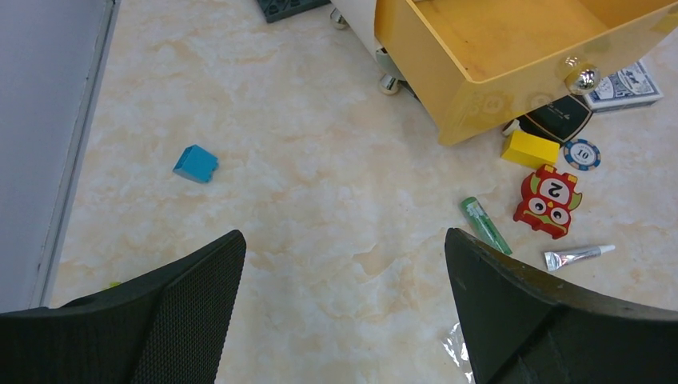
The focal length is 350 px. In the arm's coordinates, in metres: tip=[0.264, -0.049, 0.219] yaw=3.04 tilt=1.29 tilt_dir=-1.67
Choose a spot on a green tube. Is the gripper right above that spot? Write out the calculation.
Green tube: at (486, 231)
Going straight down, the gripper lands at: (348, 299)
Offset right in the picture ≈ 0.137 m
Offset up in the picture ≈ 0.062 m
Picture right, in the arm's axes = (cos(yaw), sin(yaw)) = (cos(3.04), sin(3.04)) = (-0.995, 0.101)
Picture up, in the arm's axes = (-sin(yaw), cos(yaw)) = (-0.101, -0.995)
Move = offset right × picture right + offset up × picture up = 0.137 × (-0.995, 0.101) + 0.062 × (-0.101, -0.995) = (-0.143, -0.048) m
Target = tip + move = (0.264, -0.049) + (-0.143, -0.048) = (0.121, -0.097) m
Distance to move = √((-0.143)² + (-0.048)²) = 0.151 m
Lined up (within 0.02 m)? 0.151 ≥ 0.02, so no
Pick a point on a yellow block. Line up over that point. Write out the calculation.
Yellow block: at (530, 151)
Going straight down, the gripper lands at: (348, 299)
Offset right in the picture ≈ 0.195 m
Offset up in the picture ≈ 0.148 m
Picture right, in the arm's axes = (cos(yaw), sin(yaw)) = (cos(3.04), sin(3.04)) = (-0.995, 0.101)
Picture up, in the arm's axes = (-sin(yaw), cos(yaw)) = (-0.101, -0.995)
Move = offset right × picture right + offset up × picture up = 0.195 × (-0.995, 0.101) + 0.148 × (-0.101, -0.995) = (-0.209, -0.128) m
Target = tip + move = (0.264, -0.049) + (-0.209, -0.128) = (0.055, -0.177) m
Distance to move = √((-0.209)² + (-0.128)²) = 0.245 m
Already lined up (within 0.02 m)? 0.245 ≥ 0.02, so no
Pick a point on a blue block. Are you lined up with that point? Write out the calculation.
Blue block: at (196, 166)
Going straight down, the gripper lands at: (348, 299)
Offset right in the picture ≈ -0.163 m
Offset up in the picture ≈ 0.133 m
Picture right, in the arm's axes = (cos(yaw), sin(yaw)) = (cos(3.04), sin(3.04)) = (-0.995, 0.101)
Picture up, in the arm's axes = (-sin(yaw), cos(yaw)) = (-0.101, -0.995)
Move = offset right × picture right + offset up × picture up = -0.163 × (-0.995, 0.101) + 0.133 × (-0.101, -0.995) = (0.149, -0.149) m
Target = tip + move = (0.264, -0.049) + (0.149, -0.149) = (0.413, -0.198) m
Distance to move = √(0.149² + (-0.149)²) = 0.211 m
Lined up (within 0.02 m)? 0.211 ≥ 0.02, so no
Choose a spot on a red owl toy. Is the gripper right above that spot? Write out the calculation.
Red owl toy: at (547, 206)
Going straight down, the gripper lands at: (348, 299)
Offset right in the picture ≈ 0.203 m
Offset up in the picture ≈ 0.088 m
Picture right, in the arm's axes = (cos(yaw), sin(yaw)) = (cos(3.04), sin(3.04)) = (-0.995, 0.101)
Picture up, in the arm's axes = (-sin(yaw), cos(yaw)) = (-0.101, -0.995)
Move = offset right × picture right + offset up × picture up = 0.203 × (-0.995, 0.101) + 0.088 × (-0.101, -0.995) = (-0.211, -0.067) m
Target = tip + move = (0.264, -0.049) + (-0.211, -0.067) = (0.053, -0.116) m
Distance to move = √((-0.211)² + (-0.067)²) = 0.221 m
Lined up (within 0.02 m)? 0.221 ≥ 0.02, so no
